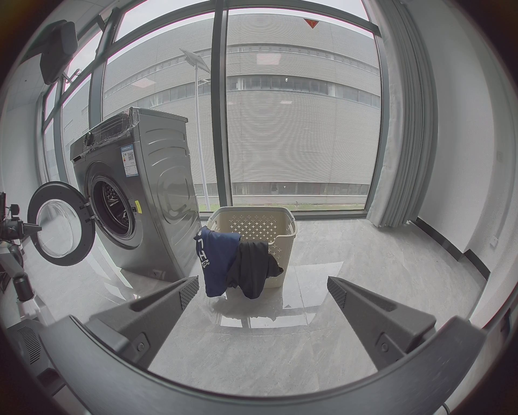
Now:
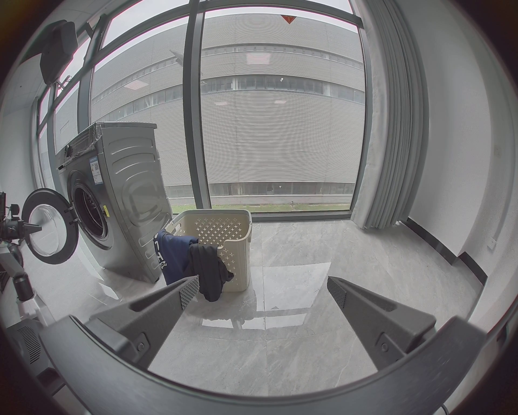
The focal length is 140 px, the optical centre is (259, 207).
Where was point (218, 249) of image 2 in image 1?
[269, 245]
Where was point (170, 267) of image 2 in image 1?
[212, 266]
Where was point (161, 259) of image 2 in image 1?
[204, 258]
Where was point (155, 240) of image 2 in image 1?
[199, 238]
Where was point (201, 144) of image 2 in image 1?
[226, 142]
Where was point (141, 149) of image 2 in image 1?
[174, 142]
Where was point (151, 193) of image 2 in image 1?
[182, 189]
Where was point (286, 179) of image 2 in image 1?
[308, 179]
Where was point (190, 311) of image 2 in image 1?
[228, 309]
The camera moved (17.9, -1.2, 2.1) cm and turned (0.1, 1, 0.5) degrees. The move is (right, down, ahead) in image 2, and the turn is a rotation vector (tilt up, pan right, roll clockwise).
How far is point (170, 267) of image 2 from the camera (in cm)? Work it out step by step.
In image 1: (212, 266)
Lens distortion: too large to triangulate
Depth by eye ≈ 48.9 cm
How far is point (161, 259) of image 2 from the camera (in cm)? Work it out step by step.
In image 1: (204, 258)
Lens distortion: too large to triangulate
Depth by eye ≈ 47.8 cm
